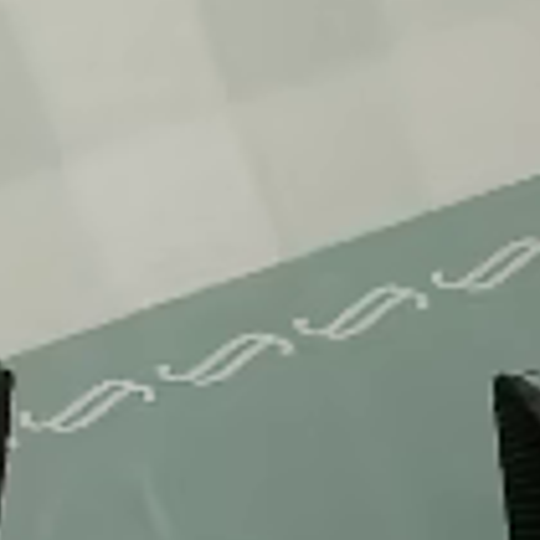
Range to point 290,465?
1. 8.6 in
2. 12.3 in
2
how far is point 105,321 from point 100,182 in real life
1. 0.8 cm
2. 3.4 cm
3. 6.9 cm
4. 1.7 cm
2
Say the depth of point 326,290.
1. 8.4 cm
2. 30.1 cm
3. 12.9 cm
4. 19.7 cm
2
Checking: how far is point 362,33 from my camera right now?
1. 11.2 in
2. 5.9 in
1
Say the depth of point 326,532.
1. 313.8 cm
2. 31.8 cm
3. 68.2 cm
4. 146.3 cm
2
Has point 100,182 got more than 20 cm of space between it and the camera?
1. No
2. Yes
2
